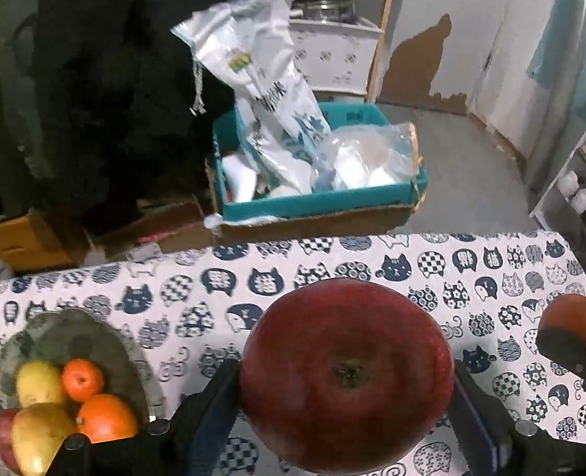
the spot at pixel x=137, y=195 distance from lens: 0.767 m.
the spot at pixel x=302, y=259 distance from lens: 0.359 m.
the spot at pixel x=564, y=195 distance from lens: 0.867 m.
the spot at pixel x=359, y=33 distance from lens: 0.561 m.
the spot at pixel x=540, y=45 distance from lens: 1.032 m.
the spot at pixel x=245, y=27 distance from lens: 0.415 m.
